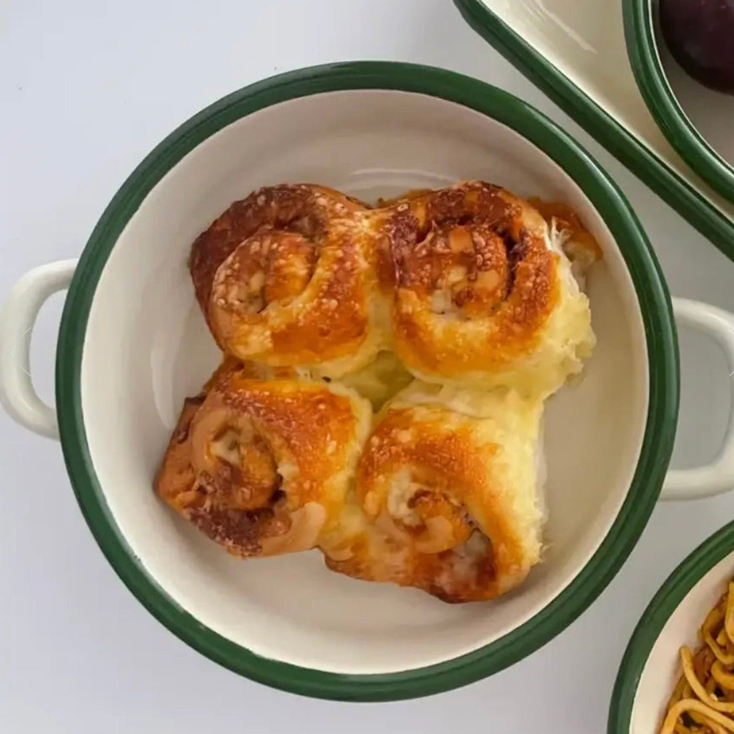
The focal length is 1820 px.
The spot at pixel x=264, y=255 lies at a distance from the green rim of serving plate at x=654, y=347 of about 13 cm.
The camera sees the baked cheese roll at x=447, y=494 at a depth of 59 cm.
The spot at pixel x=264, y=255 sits 60 cm from the camera.
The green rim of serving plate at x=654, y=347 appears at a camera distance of 58 cm.
